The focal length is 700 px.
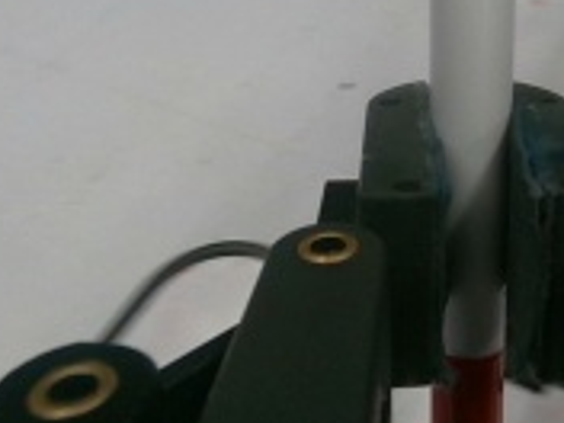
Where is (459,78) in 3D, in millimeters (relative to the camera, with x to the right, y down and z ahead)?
(20, -15, 75)

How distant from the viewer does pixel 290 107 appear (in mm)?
185

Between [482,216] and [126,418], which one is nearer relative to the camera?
[126,418]

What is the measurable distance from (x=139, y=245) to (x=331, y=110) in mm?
59

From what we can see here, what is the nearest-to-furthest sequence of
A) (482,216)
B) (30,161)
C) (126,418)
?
(126,418), (482,216), (30,161)

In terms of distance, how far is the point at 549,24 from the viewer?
196 mm

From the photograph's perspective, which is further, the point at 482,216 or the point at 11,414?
the point at 482,216

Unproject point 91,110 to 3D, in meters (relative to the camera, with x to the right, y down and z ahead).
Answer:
(-0.047, -0.026, 0.191)

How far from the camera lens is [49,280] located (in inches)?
6.33

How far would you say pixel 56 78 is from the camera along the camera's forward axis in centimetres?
19.9

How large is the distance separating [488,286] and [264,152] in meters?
0.099

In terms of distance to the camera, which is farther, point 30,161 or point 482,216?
point 30,161

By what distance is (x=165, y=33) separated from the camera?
0.681ft

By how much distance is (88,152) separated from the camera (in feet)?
0.598

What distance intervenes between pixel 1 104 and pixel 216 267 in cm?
8.1

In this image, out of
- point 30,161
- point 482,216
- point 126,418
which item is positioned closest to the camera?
point 126,418

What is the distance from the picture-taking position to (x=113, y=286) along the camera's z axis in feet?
0.518

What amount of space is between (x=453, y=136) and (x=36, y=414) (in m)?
0.049

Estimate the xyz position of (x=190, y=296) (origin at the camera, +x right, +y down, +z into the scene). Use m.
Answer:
(-0.018, 0.017, 0.150)

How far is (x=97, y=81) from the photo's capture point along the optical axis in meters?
0.197

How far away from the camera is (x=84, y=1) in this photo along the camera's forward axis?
0.719ft

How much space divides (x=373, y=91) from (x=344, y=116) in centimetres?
1.2

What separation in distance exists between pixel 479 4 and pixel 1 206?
134 millimetres
